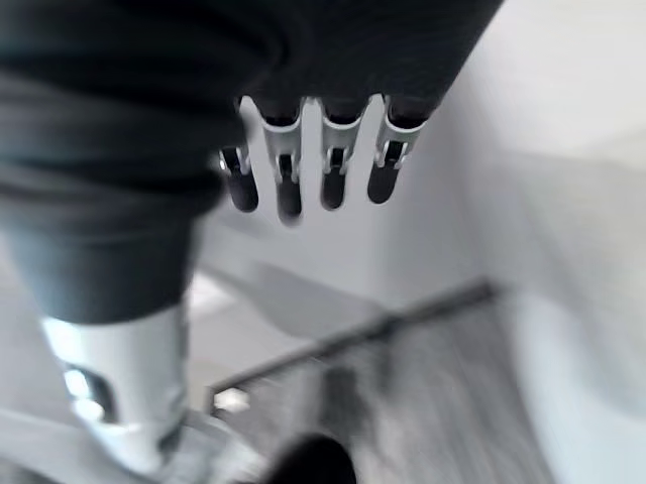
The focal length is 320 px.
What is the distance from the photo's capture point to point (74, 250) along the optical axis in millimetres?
101

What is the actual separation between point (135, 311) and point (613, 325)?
429mm

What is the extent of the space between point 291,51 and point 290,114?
0.127 ft

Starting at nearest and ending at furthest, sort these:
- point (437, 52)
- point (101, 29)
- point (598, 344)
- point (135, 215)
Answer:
point (101, 29) < point (437, 52) < point (135, 215) < point (598, 344)

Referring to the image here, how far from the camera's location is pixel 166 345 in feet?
0.483

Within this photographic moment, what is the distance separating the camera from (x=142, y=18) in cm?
5.0

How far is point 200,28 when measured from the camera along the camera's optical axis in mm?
53

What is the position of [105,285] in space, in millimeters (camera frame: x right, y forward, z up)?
(-72, 114, -10)

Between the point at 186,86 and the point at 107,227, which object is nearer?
the point at 186,86

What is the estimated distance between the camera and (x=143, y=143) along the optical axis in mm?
66

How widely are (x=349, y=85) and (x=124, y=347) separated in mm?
130

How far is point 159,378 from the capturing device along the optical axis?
15.8cm

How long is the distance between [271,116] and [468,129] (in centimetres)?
36.4

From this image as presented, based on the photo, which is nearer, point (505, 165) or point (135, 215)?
point (135, 215)

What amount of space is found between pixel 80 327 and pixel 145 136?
0.314ft

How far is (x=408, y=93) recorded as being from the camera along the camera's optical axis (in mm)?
83

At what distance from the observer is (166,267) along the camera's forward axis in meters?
0.121

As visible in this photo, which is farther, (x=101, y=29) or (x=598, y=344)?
(x=598, y=344)

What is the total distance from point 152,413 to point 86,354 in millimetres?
57

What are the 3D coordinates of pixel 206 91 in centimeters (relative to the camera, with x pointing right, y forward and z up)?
(-2.0, 6.3, 3.3)

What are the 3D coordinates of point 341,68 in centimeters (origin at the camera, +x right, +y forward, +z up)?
(0.8, 7.3, 4.3)

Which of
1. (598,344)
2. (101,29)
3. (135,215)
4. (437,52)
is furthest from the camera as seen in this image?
(598,344)

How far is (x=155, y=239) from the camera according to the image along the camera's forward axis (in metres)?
0.108
